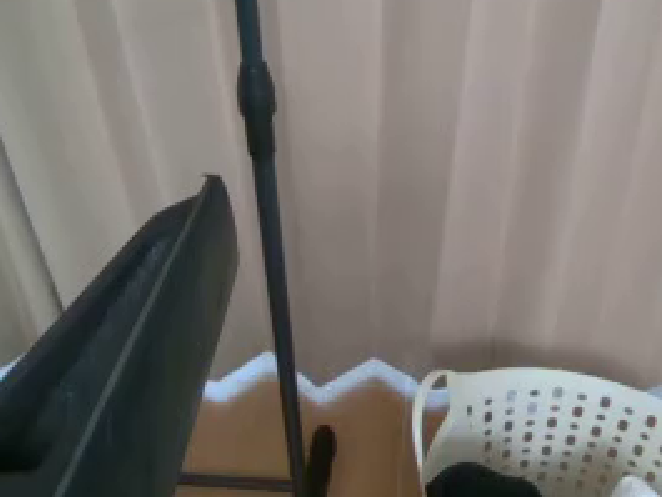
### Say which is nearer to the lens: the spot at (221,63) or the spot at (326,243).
spot at (221,63)

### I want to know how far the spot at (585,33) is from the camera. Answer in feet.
3.2

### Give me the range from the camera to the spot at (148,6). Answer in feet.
3.4

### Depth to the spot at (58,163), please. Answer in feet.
4.0

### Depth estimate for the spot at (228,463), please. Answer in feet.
4.6

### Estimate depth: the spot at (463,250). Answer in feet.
4.1

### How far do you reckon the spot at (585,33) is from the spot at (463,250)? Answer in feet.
1.3

